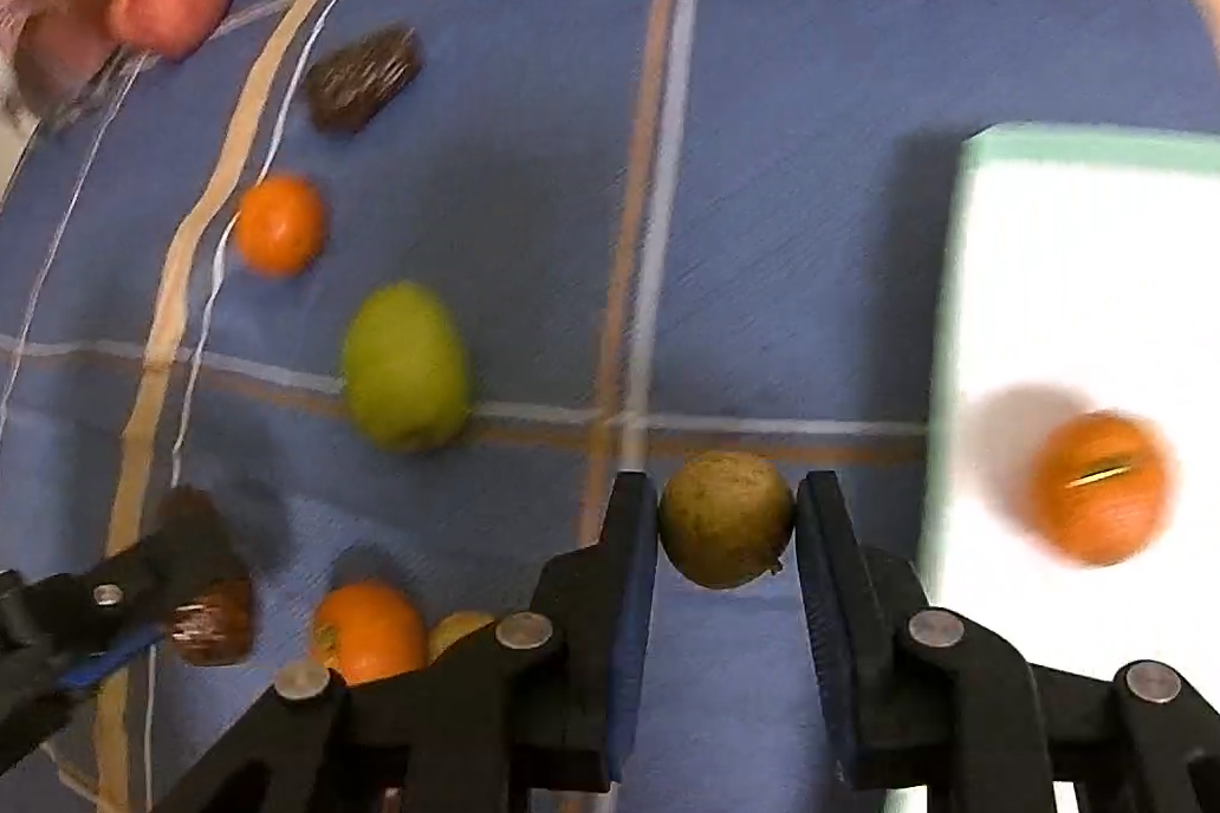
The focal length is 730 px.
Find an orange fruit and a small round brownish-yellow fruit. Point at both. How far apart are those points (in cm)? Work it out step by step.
Orange fruit: at (1101, 486), depth ~ 13.0 cm
Small round brownish-yellow fruit: at (728, 519), depth ~ 11.2 cm
Gap across the image ~ 7.6 cm
Depth gap = 13.0 - 11.2 = 1.8 cm
Total distance = sqrt(gap across the image**2 + depth gap**2) = sqrt(7.6**2 + 1.8**2) = 7.8 cm
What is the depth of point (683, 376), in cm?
19.3
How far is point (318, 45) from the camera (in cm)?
30.7
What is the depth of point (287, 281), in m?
0.244
